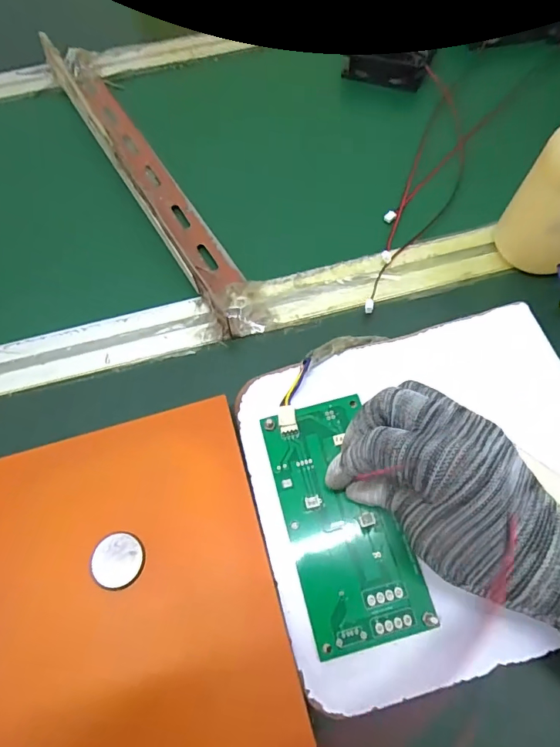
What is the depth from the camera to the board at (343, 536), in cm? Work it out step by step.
Edges: (307, 406), (381, 644)
True span across the line of sight ≈ 14.3 cm
Span in the image = √((381 - 307)² + (644 - 406)²) = 249 px
Focal length ≈ 460 px
Depth = focal length · true span / span in the image = 460 · 14.3 / 249 = 26.4 cm
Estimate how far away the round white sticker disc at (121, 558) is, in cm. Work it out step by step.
Edges: (117, 532), (117, 590)
True span across the line of sight ≈ 3.2 cm
Span in the image = 590 - 532 = 58 px
Depth = focal length · true span / span in the image = 460 · 3.2 / 58 = 25.4 cm
